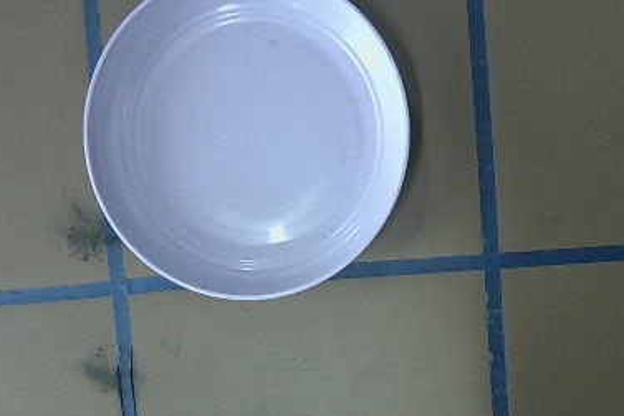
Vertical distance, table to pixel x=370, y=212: 0.018 m
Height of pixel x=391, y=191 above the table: 0.023 m
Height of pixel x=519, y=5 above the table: 0.000 m
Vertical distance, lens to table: 0.477 m
